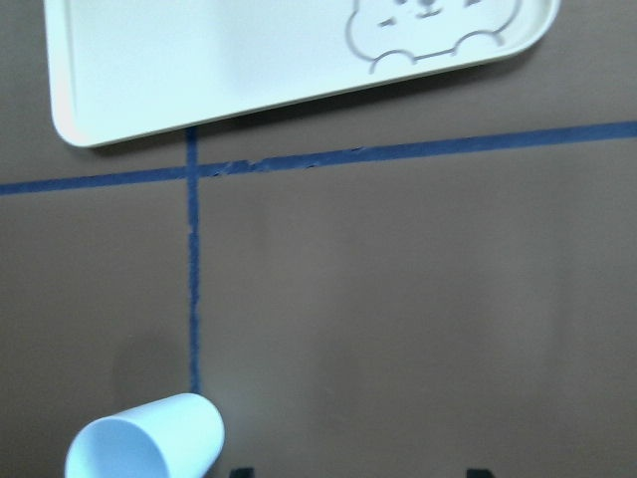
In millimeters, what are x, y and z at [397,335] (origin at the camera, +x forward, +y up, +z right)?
(313, -66, 53)

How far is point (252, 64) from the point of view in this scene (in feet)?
1.126

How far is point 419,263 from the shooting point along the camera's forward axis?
0.310 m

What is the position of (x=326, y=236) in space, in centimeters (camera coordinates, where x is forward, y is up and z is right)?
(32.7, 0.1, 0.5)

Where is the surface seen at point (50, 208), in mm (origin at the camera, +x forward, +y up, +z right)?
(394, 25, -231)

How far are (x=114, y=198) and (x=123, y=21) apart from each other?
145 mm

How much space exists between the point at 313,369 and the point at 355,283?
0.229 ft

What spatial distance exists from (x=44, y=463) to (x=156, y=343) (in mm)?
156

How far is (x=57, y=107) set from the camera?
38.0 cm

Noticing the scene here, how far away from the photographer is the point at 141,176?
369 millimetres

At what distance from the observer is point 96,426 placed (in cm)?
28.2

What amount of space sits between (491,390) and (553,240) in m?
0.104

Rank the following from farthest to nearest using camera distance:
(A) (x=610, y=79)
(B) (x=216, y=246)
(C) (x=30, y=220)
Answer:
(C) (x=30, y=220) → (B) (x=216, y=246) → (A) (x=610, y=79)

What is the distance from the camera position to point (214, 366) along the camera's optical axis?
0.349 metres

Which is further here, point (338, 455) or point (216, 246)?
point (216, 246)

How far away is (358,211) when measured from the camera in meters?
0.321

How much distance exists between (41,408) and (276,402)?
0.711ft

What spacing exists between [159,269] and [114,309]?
5.3 cm

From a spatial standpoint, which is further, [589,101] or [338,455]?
[338,455]

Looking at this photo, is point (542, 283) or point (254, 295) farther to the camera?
point (254, 295)

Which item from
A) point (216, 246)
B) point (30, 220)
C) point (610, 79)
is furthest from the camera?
point (30, 220)

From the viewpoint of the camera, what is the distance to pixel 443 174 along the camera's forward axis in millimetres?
306

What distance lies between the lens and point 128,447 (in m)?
0.315
